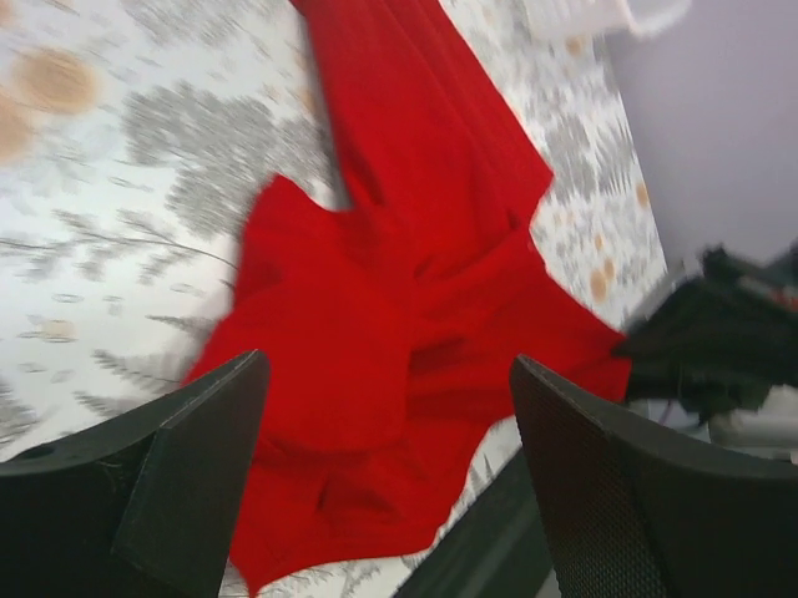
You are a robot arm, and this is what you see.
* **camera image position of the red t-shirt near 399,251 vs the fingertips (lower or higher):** higher
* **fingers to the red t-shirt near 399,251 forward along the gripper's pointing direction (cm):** 14.7
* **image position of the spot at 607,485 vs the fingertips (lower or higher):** lower
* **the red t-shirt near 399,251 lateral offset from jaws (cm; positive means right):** 0.7
